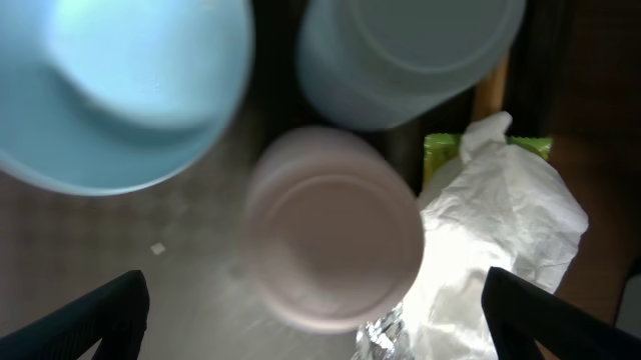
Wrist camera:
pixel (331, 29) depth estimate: 9 centimetres
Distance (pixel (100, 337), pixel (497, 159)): 15 centimetres
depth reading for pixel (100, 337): 7 centimetres
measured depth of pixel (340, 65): 10 centimetres
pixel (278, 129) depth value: 17 centimetres
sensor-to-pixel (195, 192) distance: 18 centimetres
